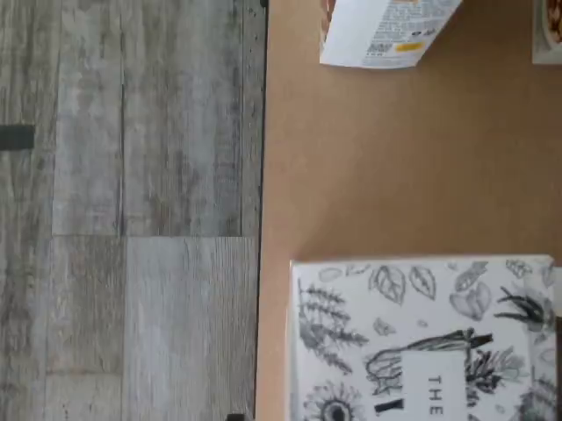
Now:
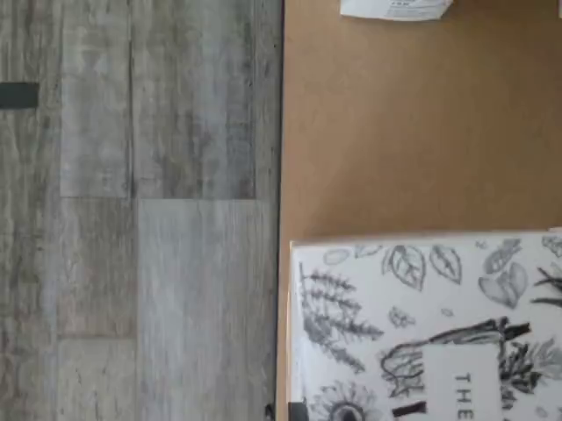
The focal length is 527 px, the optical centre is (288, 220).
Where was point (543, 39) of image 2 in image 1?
[516, 84]
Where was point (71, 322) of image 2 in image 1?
[59, 358]
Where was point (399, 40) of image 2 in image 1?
[375, 87]
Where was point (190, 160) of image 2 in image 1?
[178, 199]
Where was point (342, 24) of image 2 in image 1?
[323, 73]
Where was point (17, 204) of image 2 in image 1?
[10, 242]
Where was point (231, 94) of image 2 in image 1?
[219, 135]
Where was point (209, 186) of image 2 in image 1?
[197, 224]
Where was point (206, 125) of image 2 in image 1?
[195, 165]
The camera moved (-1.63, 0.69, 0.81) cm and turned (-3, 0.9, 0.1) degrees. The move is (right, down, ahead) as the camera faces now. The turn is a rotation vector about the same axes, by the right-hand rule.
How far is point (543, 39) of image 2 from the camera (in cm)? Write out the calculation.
Same point in image 1: (516, 84)
Lens distortion: small
With the camera's turn undone = (516, 84) rotated by (3, -0.9, -0.1) degrees = (509, 55)
Parallax in x = 509 - 543 = -34 px
Pixels from centre = 509 - 288 = 221 px
Depth = (focal length * move right - pixels from centre * move ahead) / parallax = (527 * (-1.63) - 221 * 0.81) / (-34) = (-859.01 - 179.01) / (-34) = -1038.02 / (-34) = 30.5 cm
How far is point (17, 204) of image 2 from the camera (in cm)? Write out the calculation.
Same point in image 1: (10, 242)
Lens distortion: small
With the camera's turn undone = (10, 242) rotated by (3, -0.9, -0.1) degrees = (0, 215)
Parallax in x = 0 - 17 = -17 px
Pixels from centre = 0 - 288 = -288 px
Depth = (focal length * move right - pixels from centre * move ahead) / parallax = (527 * (-1.63) - (-288) * 0.81) / (-17) = (-859.01 - (-233.28)) / (-17) = -625.73 / (-17) = 36.8 cm
